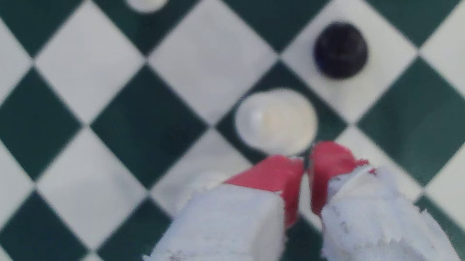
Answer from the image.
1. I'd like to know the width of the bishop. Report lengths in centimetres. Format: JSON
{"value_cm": 1.9}
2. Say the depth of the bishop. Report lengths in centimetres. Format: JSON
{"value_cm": 19.8}
